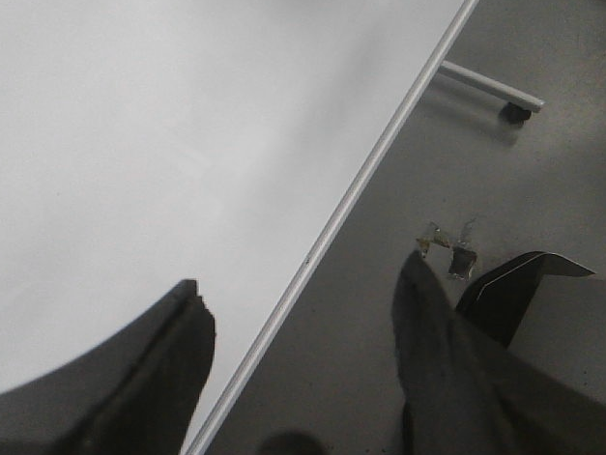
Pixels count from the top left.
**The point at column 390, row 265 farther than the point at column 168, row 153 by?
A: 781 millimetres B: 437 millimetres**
A: 781 millimetres

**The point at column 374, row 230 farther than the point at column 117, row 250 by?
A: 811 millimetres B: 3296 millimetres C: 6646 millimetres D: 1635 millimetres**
A: 811 millimetres

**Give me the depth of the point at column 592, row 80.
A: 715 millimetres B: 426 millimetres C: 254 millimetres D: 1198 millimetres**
D: 1198 millimetres

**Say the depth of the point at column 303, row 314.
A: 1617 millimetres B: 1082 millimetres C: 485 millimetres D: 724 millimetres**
B: 1082 millimetres

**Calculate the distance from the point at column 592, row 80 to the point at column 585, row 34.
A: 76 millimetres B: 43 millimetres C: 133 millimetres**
C: 133 millimetres

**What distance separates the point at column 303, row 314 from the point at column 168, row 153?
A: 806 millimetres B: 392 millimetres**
A: 806 millimetres

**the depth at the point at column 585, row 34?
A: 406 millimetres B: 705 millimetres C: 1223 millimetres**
C: 1223 millimetres

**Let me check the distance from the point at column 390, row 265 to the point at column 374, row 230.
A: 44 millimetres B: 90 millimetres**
B: 90 millimetres

